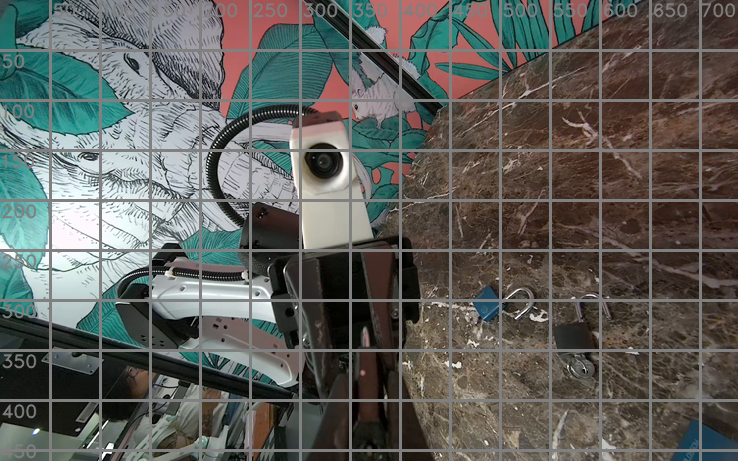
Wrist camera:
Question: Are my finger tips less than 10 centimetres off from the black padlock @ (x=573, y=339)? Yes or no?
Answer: no

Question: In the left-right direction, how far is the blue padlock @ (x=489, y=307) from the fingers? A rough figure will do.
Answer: Around 17 centimetres right.

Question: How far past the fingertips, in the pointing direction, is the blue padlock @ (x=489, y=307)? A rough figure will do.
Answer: I'd say 22 centimetres.

